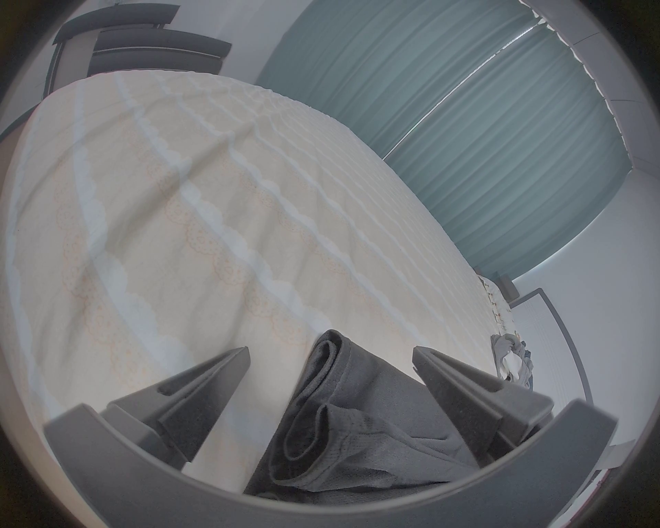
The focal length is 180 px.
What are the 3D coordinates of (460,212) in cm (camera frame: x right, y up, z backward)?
(112.7, 44.4, -128.7)

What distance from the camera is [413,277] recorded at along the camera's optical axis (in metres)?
0.277

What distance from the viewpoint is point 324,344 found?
11.1 cm

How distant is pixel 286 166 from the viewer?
0.217m

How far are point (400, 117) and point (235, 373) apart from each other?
1706mm

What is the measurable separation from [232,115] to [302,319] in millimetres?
329

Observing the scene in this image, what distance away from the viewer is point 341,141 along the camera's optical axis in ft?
1.836

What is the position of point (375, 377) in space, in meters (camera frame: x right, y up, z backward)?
(0.035, -0.085, -0.118)

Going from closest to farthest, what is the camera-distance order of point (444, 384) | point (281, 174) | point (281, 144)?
1. point (444, 384)
2. point (281, 174)
3. point (281, 144)

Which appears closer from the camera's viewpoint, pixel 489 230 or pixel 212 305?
pixel 212 305

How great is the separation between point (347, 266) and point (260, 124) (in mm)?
274

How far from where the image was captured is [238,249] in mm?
118

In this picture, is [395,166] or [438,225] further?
[395,166]

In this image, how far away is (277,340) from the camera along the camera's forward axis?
10.2 centimetres

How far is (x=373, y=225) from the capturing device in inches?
11.30

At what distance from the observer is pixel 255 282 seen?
0.373 feet

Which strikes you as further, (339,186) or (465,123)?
(465,123)

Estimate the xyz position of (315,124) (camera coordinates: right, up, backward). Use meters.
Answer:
(-0.046, 0.449, -0.482)

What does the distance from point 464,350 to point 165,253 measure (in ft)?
1.478

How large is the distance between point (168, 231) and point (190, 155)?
0.090 meters

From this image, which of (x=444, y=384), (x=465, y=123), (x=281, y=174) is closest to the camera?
(x=444, y=384)

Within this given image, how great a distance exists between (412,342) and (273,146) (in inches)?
12.69

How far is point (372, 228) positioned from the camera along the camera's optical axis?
275 millimetres
